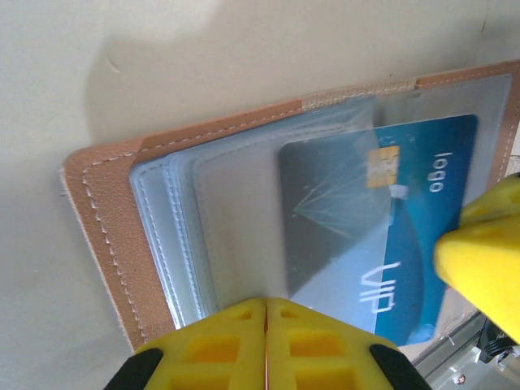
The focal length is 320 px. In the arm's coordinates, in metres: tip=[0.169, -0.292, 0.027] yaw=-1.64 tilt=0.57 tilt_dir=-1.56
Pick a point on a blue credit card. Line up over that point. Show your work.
Blue credit card: pixel (370, 198)
Where the gripper would land: (244, 289)
Error right in the picture ≈ 0.034 m
Error up in the picture ≈ 0.030 m
Picture right, in the arm's axes = (cos(yaw), sin(yaw)) = (cos(-1.64), sin(-1.64)) = (-0.069, -0.998)
Picture up, in the arm's axes = (-sin(yaw), cos(yaw)) = (0.998, -0.069)
Move = error right × picture right + error up × picture up = 0.034 × (-0.069, -0.998) + 0.030 × (0.998, -0.069) = (0.028, -0.036) m
Target = tip + move = (0.169, -0.292) + (0.028, -0.036) = (0.197, -0.328) m
Distance to move = √(0.028² + (-0.036)²) = 0.046 m
Lined up to begin with (within 0.02 m)? 0.046 ≥ 0.02, so no
